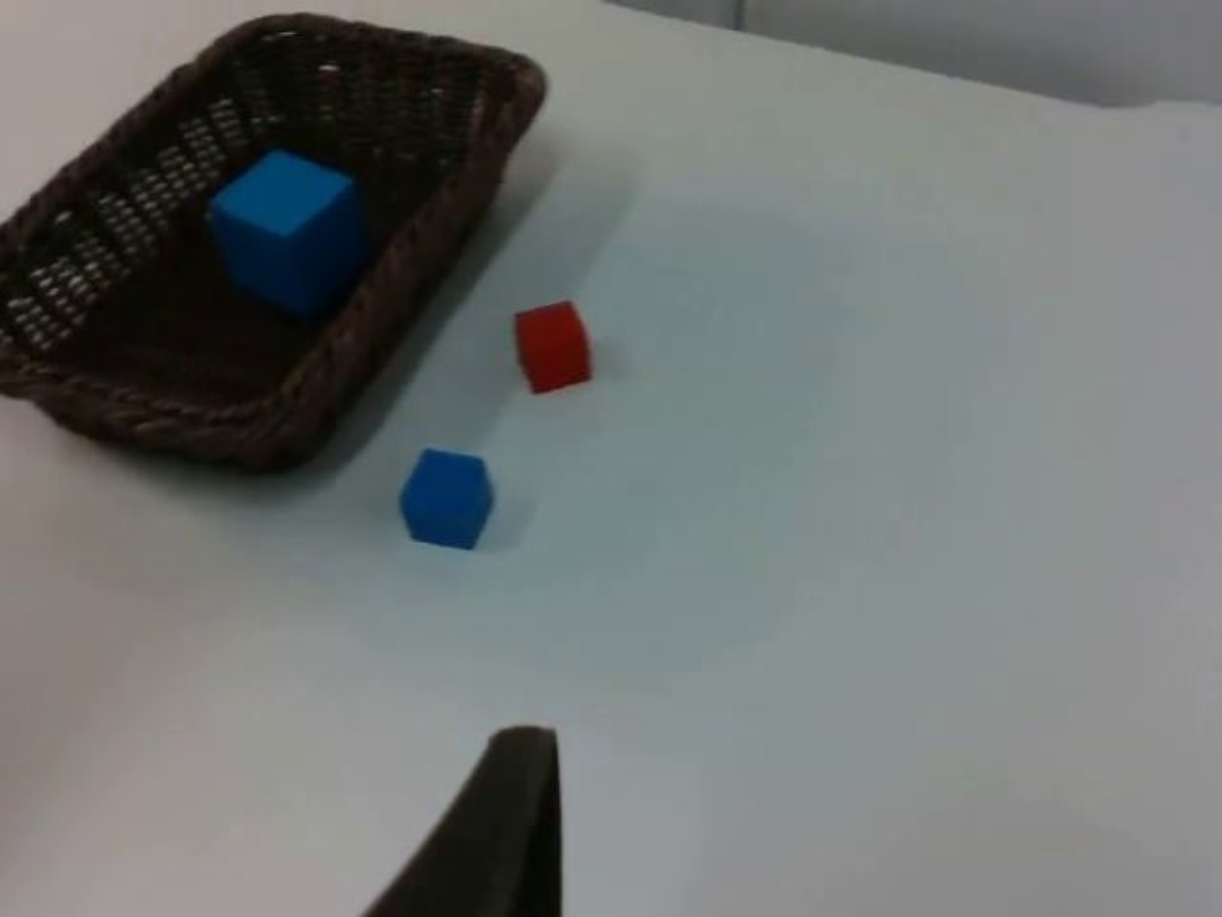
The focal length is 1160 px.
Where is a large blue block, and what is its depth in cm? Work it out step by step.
Pixel: (287, 230)
Endpoints: (256, 295), (321, 165)
Size in the image = sqrt((321 - 256)^2 + (295 - 165)^2) = 145 px
Actual size: about 7.1 cm
Depth = focal length * actual size / size in the image = 1160 * 7.1 / 145 = 56.8 cm
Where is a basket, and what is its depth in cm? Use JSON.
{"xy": [411, 249], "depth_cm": 52.4}
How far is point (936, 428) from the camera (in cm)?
52.6
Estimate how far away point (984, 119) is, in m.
0.687
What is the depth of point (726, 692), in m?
0.441
